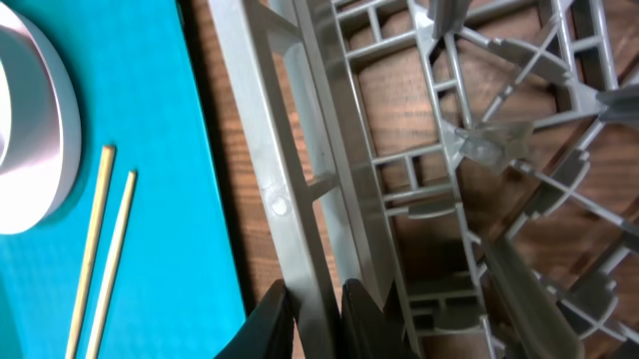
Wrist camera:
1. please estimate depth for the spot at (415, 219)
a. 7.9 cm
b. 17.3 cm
b
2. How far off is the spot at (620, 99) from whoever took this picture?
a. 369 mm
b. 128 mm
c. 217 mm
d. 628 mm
b
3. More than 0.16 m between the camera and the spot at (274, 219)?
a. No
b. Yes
a
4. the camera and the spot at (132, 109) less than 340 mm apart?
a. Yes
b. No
a
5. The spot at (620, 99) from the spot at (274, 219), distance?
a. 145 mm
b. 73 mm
a
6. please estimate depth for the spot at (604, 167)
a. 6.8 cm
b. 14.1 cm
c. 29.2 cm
b
